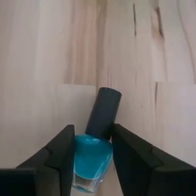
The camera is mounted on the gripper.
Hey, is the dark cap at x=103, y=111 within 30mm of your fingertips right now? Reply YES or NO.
YES
